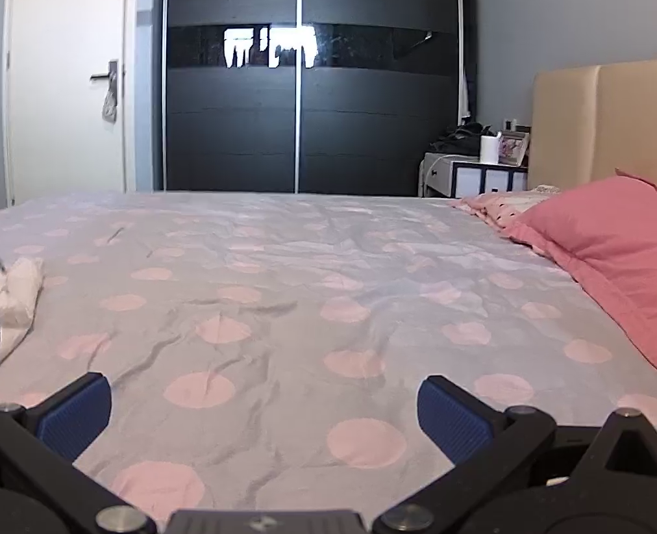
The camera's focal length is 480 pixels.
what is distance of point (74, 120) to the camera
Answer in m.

Around 2.37 m.

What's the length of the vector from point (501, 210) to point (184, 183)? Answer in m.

It's about 1.81 m.

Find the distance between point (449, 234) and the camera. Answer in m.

Approximately 1.24 m.

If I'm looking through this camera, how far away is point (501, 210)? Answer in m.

I'd say 1.37 m.

